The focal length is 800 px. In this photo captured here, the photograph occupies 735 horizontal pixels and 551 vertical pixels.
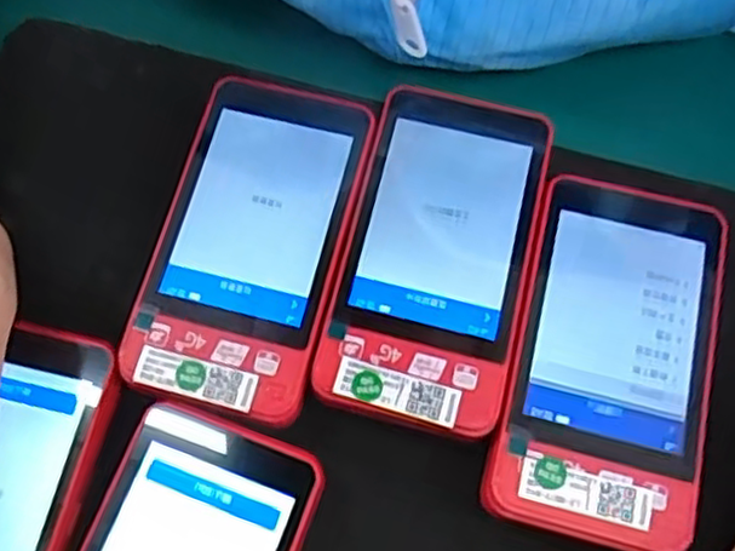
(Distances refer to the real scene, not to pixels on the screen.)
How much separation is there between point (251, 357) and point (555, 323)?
0.100 meters

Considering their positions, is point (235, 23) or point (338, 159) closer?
point (338, 159)

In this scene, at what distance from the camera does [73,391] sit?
28.9 cm

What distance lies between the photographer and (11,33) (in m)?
0.321

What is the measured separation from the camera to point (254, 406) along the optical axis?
25.2 cm

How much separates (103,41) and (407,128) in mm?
132

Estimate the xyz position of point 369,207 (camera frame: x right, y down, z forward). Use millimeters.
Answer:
(1, -23, 278)

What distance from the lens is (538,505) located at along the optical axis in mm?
247

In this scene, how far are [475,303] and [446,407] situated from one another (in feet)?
0.124

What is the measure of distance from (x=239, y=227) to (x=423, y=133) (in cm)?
7.4

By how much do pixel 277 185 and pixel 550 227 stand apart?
95 millimetres

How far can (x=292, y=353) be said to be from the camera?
10.19 inches

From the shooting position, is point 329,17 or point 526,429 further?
point 329,17

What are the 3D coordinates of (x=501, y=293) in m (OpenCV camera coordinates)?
(0.045, 0.006, 0.271)

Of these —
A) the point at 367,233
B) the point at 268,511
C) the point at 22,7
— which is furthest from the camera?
the point at 22,7

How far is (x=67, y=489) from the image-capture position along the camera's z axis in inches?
9.66

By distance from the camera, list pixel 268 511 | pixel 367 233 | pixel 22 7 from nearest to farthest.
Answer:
1. pixel 268 511
2. pixel 367 233
3. pixel 22 7

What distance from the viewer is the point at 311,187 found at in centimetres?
28.2

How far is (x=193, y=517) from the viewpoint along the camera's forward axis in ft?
0.807

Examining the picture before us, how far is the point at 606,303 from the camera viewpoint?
27.2 centimetres

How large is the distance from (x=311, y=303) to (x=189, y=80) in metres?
0.107

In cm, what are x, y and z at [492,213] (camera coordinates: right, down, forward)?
(4.3, -2.1, 28.1)

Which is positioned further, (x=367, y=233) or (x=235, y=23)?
(x=235, y=23)
